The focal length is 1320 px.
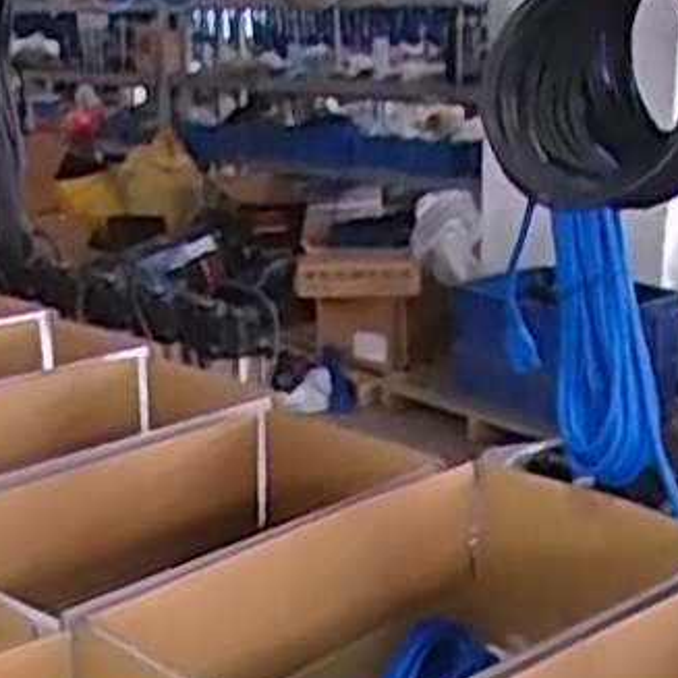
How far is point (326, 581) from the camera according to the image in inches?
38.23

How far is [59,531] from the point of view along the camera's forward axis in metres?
1.070

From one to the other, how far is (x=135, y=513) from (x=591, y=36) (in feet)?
2.275

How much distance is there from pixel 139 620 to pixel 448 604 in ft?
0.952

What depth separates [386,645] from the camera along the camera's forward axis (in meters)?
1.036

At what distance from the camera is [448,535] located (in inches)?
39.97

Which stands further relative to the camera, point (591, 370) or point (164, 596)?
point (591, 370)

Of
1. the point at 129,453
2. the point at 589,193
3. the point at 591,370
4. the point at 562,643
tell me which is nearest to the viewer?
the point at 589,193

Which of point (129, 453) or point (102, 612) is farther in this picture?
point (129, 453)

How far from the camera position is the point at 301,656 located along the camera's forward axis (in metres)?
0.986

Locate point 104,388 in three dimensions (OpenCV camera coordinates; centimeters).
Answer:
(-24.2, 5.1, 135.3)

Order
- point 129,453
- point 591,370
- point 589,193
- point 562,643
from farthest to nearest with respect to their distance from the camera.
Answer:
point 129,453
point 591,370
point 562,643
point 589,193

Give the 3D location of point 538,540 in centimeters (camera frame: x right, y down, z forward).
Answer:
(15.4, 15.6, 103.1)

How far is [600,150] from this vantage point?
564 millimetres

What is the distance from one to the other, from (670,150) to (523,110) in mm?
59

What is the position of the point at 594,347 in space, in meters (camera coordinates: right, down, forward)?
(0.184, 0.006, 0.972)

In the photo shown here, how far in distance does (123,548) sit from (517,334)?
1.258 feet

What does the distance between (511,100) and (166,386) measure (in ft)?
3.056

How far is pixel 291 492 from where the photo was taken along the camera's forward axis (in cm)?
120.6

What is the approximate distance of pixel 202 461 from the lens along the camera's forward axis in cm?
116.0

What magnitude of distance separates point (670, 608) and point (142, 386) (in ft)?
2.250

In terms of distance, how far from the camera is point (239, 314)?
1.706 metres

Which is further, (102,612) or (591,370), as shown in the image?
(591,370)
